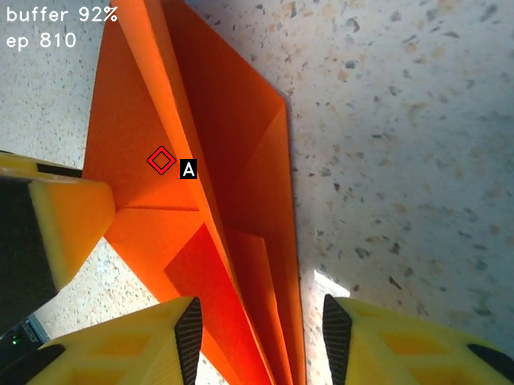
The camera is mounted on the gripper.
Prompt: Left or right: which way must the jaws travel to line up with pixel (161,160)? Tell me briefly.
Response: Easy: left.

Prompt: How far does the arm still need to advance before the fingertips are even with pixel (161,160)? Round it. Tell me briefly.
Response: Around 0.06 meters forward.

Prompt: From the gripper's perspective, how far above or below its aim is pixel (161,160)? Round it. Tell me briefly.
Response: Roughly 0.03 meters up.

